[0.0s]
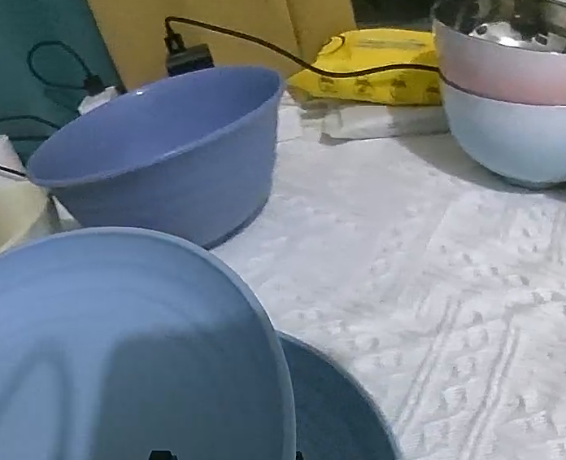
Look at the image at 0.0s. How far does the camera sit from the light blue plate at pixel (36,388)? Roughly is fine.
16 centimeters
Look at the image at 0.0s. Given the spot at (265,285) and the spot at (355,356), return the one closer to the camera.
the spot at (355,356)
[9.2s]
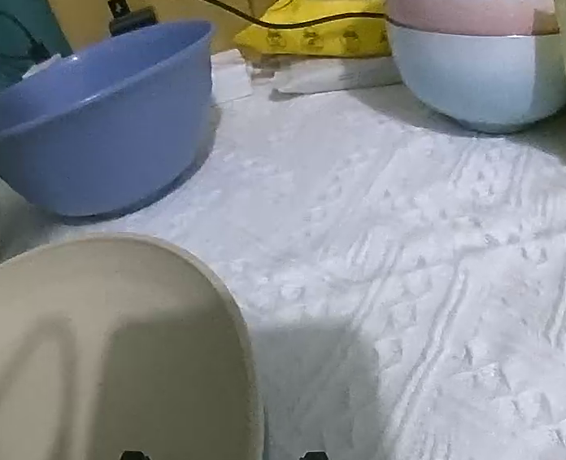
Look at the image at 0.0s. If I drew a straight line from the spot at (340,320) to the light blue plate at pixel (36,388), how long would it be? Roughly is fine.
14 centimeters
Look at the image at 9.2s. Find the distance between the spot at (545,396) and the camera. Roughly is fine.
13 centimeters
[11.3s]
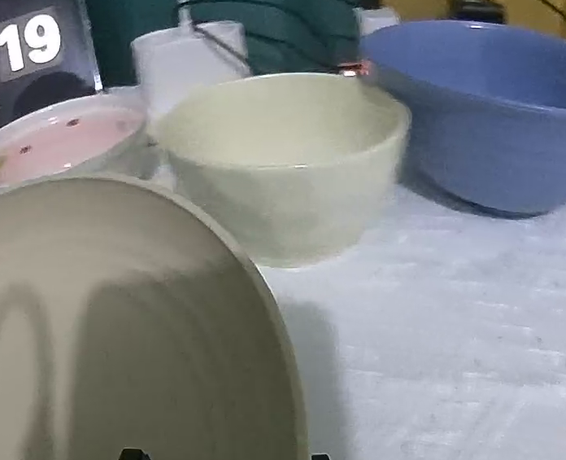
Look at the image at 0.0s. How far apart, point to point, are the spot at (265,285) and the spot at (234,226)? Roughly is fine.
5 centimeters
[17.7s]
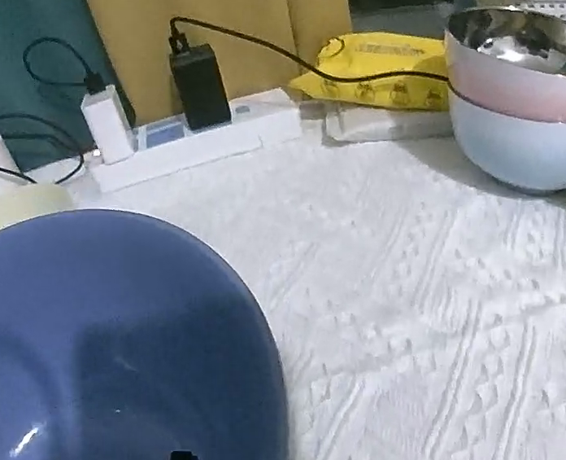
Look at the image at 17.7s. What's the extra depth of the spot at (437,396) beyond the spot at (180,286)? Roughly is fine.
5 centimeters
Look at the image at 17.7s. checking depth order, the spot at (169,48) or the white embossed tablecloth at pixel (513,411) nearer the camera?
the white embossed tablecloth at pixel (513,411)
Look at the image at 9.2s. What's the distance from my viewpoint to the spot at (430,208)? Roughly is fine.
22 centimeters
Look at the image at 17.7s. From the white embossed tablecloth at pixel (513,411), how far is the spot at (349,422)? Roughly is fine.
7 centimeters
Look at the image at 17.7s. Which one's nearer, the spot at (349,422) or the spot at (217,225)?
the spot at (349,422)
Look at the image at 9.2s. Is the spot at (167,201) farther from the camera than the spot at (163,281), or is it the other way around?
the spot at (167,201)
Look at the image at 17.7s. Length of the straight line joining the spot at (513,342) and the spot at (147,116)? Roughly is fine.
38 centimeters
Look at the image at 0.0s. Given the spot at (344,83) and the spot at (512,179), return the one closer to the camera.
the spot at (512,179)
